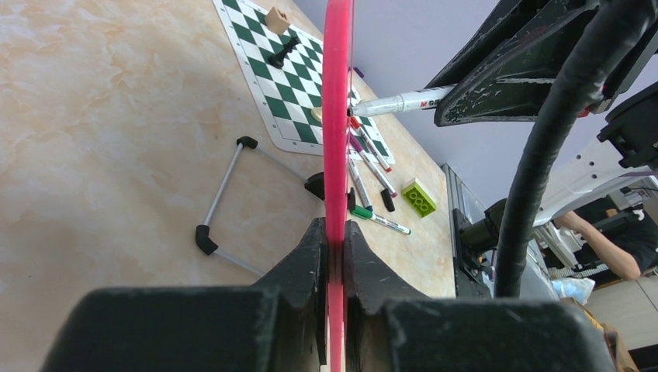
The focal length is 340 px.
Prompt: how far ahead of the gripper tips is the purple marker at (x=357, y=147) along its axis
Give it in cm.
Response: 34.3 centimetres forward.

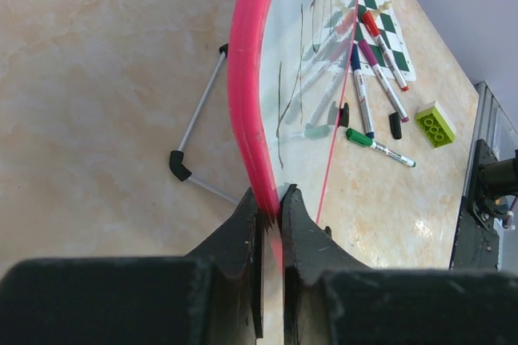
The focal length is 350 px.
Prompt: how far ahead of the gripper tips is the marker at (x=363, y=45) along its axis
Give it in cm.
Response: 37.6 centimetres forward.

